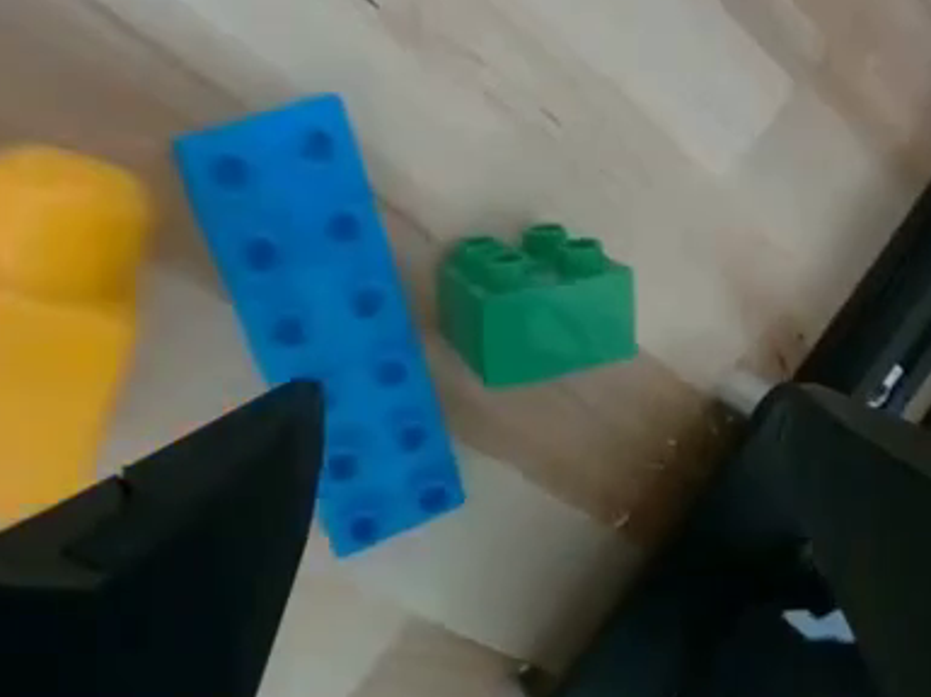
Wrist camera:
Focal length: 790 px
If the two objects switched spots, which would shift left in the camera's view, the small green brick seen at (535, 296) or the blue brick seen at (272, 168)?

The small green brick.

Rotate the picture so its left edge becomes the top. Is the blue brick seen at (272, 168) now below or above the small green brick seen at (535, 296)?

Above.

